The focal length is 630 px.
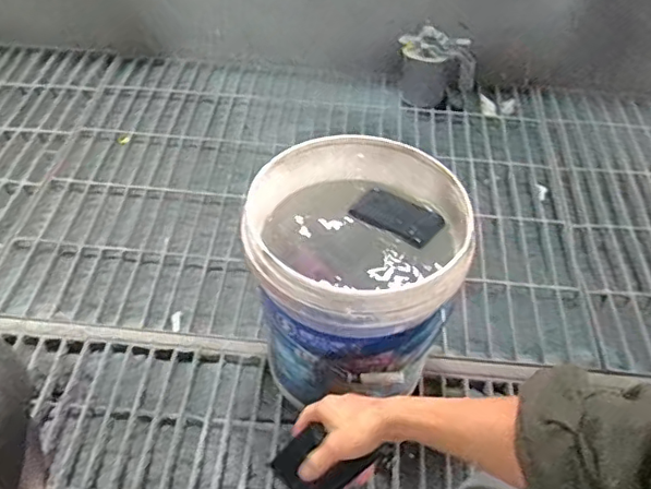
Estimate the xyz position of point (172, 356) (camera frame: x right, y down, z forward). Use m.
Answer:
(-0.262, 0.192, 1.072)

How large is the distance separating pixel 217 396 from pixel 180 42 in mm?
998

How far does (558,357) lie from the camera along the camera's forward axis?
3.640 feet

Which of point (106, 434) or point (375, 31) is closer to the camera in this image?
point (106, 434)

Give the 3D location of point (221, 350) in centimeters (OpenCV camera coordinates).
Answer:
(-17.9, 18.3, 107.8)

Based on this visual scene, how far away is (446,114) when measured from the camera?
152.4cm

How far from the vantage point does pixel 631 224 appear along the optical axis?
1326 mm

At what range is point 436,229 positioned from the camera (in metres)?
0.889

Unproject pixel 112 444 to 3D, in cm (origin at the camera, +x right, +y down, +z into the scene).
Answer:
(-33.4, 31.4, 98.3)

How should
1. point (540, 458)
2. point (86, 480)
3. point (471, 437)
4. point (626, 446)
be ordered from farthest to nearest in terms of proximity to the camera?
point (86, 480)
point (471, 437)
point (540, 458)
point (626, 446)

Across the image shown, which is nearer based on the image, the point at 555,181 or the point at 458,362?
the point at 458,362

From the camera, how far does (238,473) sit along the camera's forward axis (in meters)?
0.972

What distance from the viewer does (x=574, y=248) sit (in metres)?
1.285

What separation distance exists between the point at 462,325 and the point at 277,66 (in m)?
0.833

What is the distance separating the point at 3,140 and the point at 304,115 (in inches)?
27.30

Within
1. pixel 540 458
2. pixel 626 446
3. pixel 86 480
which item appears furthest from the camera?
pixel 86 480

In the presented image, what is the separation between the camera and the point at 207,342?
1088 millimetres

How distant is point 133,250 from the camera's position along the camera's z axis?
4.024ft

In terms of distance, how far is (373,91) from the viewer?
1.535m

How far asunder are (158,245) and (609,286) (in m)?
0.887

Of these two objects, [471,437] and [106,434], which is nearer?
[471,437]

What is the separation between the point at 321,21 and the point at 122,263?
74.5 cm

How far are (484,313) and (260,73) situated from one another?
844mm
